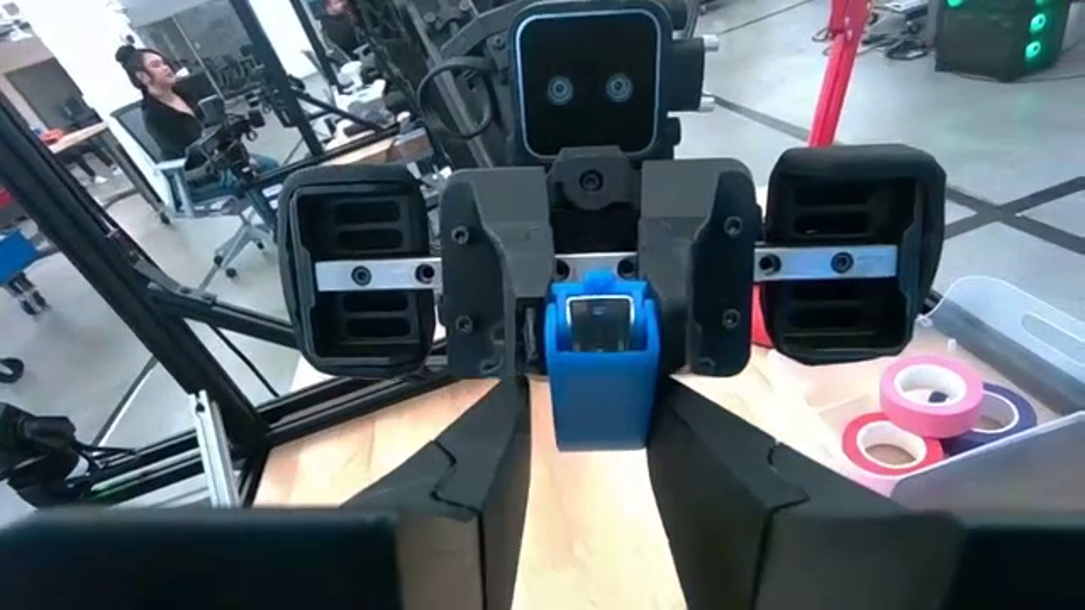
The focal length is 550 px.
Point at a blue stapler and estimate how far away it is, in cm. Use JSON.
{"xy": [602, 363], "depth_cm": 8.8}
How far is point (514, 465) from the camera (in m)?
0.080
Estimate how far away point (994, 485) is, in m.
0.337
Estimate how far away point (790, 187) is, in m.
0.162
